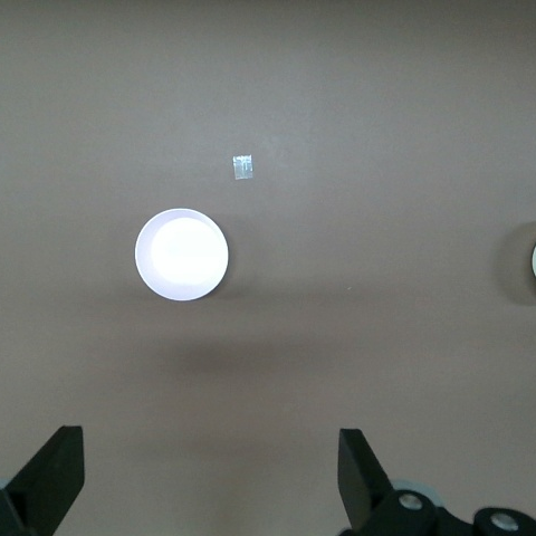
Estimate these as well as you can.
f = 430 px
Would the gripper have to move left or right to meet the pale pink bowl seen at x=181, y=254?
Left, judging by the image.
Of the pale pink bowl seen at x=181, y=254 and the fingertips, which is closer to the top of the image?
The pale pink bowl seen at x=181, y=254 is closer to the top edge than the fingertips.
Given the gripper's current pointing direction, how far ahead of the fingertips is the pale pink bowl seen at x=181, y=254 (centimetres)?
43.7 cm more.
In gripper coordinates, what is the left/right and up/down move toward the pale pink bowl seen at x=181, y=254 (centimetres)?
You'd move 7.1 cm to the left and 5.0 cm up.
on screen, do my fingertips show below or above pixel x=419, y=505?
In the camera image, the fingertips are above pixel x=419, y=505.
